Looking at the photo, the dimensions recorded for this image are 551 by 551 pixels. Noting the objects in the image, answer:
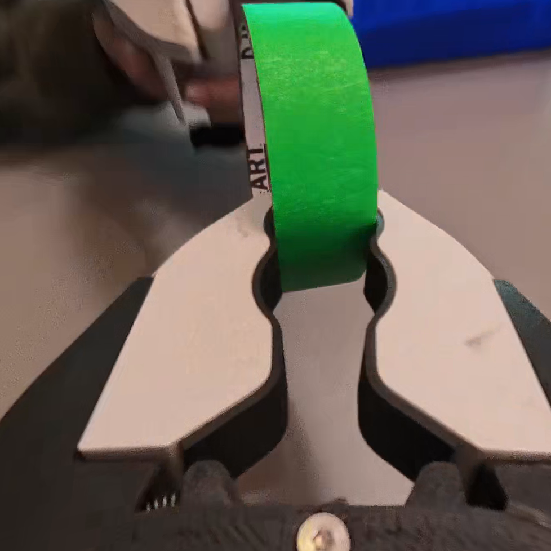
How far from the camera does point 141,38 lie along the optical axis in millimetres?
147

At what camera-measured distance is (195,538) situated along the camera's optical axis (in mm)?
55

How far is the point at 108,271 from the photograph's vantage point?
0.25 meters

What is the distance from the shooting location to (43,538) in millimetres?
61

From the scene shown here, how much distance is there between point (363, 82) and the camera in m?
0.10

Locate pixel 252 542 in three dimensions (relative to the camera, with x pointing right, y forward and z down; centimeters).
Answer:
(-0.2, 5.4, 2.9)

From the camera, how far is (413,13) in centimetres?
32.8

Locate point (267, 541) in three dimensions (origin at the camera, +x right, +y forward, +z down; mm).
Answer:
(0, 54, 29)

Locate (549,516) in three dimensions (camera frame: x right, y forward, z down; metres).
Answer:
(0.034, 0.056, 0.029)

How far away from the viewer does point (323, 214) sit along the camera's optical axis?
10.4 centimetres

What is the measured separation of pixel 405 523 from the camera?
2.13 inches

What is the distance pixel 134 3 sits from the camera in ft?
0.47
